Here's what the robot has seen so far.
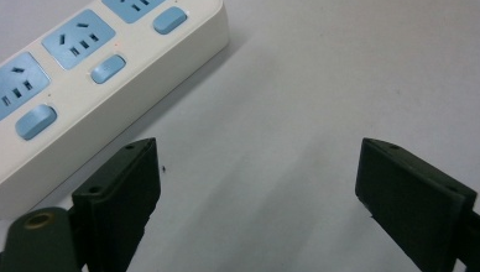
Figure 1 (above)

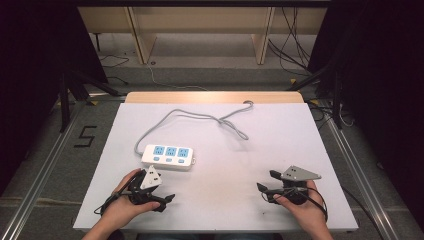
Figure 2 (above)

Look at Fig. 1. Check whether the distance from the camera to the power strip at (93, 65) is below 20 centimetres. Yes.
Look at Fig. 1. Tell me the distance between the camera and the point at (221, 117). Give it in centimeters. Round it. 15 centimetres.
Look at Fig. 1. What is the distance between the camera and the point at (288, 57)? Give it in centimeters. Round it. 17 centimetres.
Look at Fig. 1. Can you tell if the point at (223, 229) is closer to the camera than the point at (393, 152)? No.
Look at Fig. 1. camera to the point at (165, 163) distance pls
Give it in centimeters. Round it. 14 centimetres.
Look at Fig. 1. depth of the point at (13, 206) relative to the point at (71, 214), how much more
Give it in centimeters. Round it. 7 centimetres.
